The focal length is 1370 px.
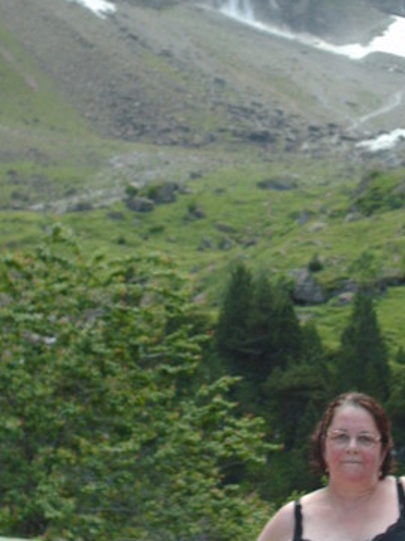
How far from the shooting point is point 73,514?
20.1 metres

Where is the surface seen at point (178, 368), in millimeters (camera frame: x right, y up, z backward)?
(-437, -1809, -25663)

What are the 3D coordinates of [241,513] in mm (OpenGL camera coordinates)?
(703, -4321, -24832)

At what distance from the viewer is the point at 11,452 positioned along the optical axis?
21.1m

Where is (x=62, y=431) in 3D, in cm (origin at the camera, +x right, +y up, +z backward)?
(-219, -250, -2182)

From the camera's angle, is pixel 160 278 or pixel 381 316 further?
pixel 381 316

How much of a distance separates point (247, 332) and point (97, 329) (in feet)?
145

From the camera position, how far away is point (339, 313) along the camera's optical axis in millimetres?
75951

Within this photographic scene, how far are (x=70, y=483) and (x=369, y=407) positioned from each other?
14686mm

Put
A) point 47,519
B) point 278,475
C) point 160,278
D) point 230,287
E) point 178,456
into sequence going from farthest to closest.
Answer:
point 230,287, point 278,475, point 160,278, point 178,456, point 47,519

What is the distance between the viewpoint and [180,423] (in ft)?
79.9

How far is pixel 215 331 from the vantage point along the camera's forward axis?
6717 centimetres

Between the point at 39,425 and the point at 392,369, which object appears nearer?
the point at 39,425

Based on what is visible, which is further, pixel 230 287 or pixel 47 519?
pixel 230 287

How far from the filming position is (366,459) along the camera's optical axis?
7.08 meters

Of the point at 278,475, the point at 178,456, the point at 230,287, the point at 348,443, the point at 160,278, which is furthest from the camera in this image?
the point at 230,287

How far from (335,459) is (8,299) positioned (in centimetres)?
1826

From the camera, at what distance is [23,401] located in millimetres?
21158

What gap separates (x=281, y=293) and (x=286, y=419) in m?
13.5

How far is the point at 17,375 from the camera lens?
20.7 meters

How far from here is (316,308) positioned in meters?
78.4

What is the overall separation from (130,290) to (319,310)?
170ft

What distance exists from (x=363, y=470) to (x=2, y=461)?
14613 mm
